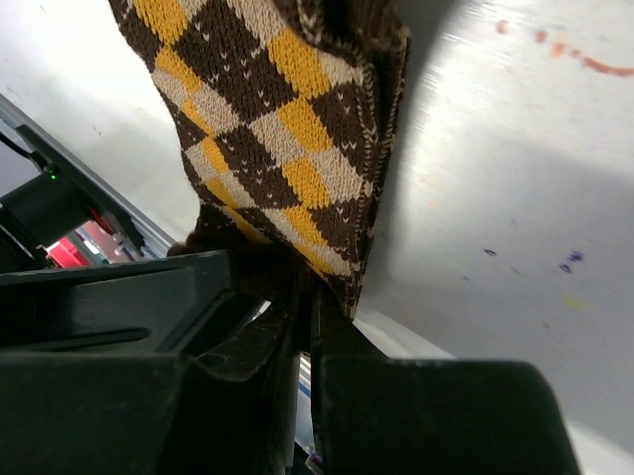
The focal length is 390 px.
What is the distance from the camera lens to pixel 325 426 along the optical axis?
0.101 ft

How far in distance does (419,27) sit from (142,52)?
0.246 ft

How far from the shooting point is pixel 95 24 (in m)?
0.143

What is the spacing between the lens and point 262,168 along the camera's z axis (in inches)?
4.15

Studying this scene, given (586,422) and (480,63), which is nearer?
(480,63)

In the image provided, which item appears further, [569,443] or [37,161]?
[37,161]

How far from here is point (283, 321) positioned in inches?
3.85

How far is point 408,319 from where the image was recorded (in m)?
0.130

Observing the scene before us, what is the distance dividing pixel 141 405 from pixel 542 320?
0.280ft

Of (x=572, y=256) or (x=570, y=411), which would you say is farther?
(x=570, y=411)

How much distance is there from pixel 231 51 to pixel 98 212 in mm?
380

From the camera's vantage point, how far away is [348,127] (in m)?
0.079

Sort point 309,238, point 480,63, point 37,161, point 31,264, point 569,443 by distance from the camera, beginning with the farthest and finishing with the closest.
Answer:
point 37,161 → point 31,264 → point 309,238 → point 480,63 → point 569,443

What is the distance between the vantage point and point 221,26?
0.267ft

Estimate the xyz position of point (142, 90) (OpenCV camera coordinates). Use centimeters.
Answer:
(-6.8, -5.8, 15.4)

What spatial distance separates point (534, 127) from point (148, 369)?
62 millimetres

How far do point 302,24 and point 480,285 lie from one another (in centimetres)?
6.9

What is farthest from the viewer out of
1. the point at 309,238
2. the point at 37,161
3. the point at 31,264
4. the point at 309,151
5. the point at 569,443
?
the point at 37,161

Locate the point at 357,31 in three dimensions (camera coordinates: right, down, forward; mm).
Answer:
(7, -34, 64)

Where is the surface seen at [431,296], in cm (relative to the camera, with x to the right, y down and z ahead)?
(3.3, 1.7, 11.1)

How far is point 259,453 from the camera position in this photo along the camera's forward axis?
64 mm

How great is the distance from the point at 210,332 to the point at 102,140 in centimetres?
18.9

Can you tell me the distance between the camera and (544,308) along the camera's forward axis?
0.276 ft
